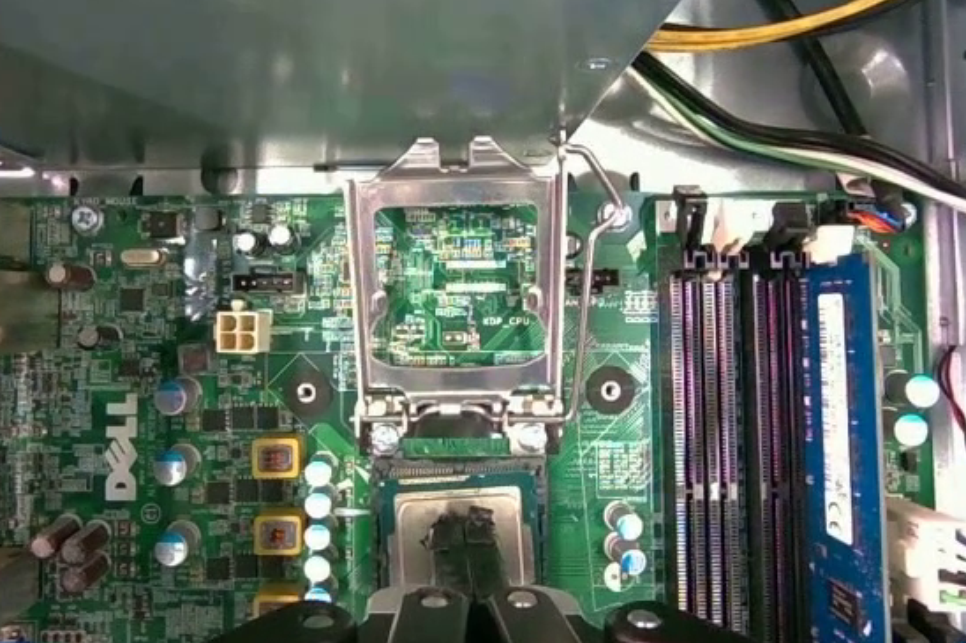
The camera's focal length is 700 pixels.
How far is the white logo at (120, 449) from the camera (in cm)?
17.3
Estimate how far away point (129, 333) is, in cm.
17.5
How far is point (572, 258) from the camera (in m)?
0.173
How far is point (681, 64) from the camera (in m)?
0.187
